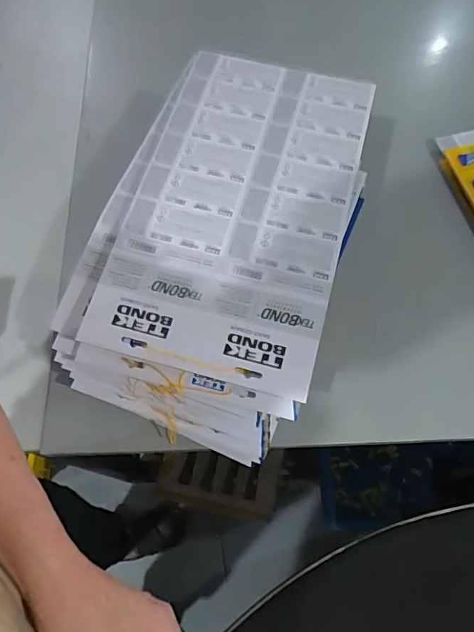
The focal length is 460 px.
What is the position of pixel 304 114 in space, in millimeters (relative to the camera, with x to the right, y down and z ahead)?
(81, -242, 556)

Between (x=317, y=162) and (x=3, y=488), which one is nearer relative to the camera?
(x=3, y=488)

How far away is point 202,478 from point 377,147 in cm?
62.0

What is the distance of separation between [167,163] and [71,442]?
1.136 feet

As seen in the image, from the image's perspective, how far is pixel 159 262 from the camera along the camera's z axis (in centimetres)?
48.9

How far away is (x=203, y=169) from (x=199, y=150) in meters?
0.029

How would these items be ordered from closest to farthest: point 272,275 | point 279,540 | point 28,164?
point 272,275, point 28,164, point 279,540

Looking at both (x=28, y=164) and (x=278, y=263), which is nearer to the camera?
(x=278, y=263)

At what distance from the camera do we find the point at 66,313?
50.2 centimetres

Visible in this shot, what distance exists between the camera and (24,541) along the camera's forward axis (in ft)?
1.021

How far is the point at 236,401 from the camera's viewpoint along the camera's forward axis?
0.460m

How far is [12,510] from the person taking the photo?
0.317 metres

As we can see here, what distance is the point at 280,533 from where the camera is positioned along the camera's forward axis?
1.188 meters

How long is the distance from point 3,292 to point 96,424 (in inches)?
9.29

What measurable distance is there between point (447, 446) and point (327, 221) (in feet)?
2.149

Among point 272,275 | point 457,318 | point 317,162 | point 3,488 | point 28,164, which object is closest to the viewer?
point 3,488

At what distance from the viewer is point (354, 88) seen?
570 mm

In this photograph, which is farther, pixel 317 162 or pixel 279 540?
pixel 279 540

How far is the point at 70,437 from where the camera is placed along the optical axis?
543 mm

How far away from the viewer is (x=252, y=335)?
1.498 ft

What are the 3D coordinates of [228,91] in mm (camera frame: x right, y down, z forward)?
(-11, -277, 572)

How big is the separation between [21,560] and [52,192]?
2.073 ft

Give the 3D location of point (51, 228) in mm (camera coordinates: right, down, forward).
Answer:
(-325, -152, 804)
